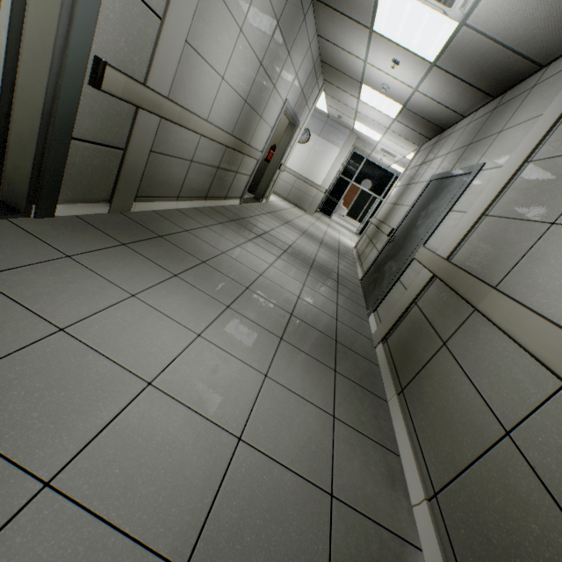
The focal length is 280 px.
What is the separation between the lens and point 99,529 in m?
0.84

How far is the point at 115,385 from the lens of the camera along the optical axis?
1250 mm

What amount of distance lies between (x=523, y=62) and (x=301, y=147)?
27.1 feet

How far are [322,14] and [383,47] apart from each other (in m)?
1.06

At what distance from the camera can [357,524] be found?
1251mm

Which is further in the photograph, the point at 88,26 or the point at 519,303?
the point at 88,26

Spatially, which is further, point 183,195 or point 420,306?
point 183,195

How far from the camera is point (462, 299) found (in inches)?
79.4

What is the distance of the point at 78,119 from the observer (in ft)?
6.38

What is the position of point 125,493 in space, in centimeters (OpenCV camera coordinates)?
(-52, 71, 95)

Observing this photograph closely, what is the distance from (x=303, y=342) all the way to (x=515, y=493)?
4.93 ft

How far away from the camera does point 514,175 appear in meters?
2.36

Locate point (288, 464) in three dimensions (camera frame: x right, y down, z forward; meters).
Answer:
(0.04, 0.87, 1.33)

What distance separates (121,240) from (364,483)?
7.94 feet

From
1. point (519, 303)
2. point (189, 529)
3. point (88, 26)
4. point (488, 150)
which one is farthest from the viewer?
point (488, 150)

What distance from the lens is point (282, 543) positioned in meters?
1.04

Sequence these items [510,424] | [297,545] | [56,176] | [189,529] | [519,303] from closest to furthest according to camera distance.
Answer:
[189,529] → [297,545] → [510,424] → [519,303] → [56,176]

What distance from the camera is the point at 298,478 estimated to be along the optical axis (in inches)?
51.2

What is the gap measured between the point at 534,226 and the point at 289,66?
4522 mm

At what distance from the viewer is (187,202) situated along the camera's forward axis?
12.9 ft

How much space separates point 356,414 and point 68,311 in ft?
6.03

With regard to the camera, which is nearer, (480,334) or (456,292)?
(480,334)

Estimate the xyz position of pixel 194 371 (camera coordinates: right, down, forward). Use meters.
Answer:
(-0.47, 0.49, 1.54)
